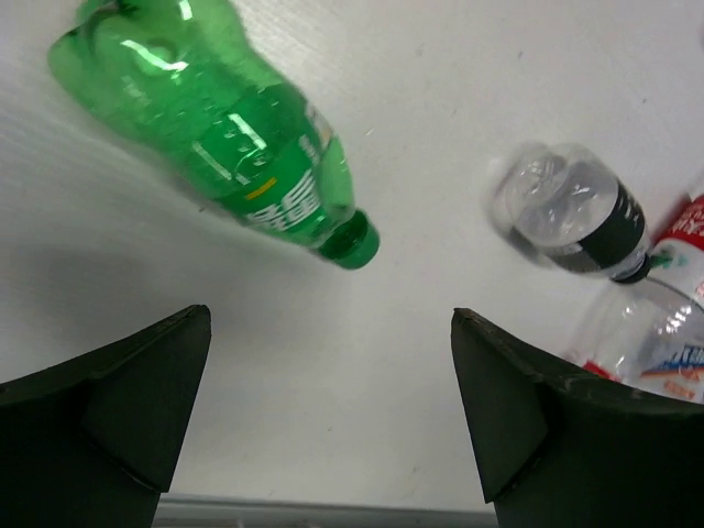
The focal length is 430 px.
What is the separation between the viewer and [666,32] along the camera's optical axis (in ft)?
0.963

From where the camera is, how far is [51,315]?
0.669 feet

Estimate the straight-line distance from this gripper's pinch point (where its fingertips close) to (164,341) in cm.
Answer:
5.5

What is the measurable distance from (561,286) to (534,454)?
30.9 cm

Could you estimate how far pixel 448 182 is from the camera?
268 millimetres

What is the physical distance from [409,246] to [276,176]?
0.133 metres

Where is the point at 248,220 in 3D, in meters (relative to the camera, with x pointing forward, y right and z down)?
(0.179, -0.040, -0.020)

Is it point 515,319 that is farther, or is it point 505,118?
point 515,319

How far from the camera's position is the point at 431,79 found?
23.7 centimetres

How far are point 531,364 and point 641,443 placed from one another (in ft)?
0.131

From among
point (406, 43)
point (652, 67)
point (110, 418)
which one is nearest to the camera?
point (110, 418)

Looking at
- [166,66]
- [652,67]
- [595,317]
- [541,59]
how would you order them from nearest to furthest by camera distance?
[166,66] < [541,59] < [652,67] < [595,317]

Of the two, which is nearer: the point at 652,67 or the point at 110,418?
the point at 110,418

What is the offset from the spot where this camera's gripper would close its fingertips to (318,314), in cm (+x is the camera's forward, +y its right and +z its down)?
(11.7, -1.0, 1.1)

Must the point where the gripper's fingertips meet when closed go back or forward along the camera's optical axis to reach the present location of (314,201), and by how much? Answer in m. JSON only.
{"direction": "forward", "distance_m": 0.028}

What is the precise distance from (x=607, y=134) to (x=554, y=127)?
0.055 metres

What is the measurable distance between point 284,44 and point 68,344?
0.590 feet

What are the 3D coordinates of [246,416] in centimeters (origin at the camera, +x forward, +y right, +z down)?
(27.5, -6.2, 9.4)

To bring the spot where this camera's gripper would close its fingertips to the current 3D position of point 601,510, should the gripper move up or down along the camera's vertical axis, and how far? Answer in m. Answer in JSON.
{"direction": "down", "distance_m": 0.020}

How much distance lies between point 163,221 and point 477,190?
0.191 meters

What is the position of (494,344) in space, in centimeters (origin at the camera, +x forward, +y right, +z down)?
(10.5, 3.7, 1.9)

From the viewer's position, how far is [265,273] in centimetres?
24.1

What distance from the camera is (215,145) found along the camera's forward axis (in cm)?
15.0

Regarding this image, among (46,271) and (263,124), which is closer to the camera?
(263,124)

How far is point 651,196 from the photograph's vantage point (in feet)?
1.176

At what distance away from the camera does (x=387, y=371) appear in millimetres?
310

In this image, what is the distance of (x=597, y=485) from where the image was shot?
6.3 centimetres
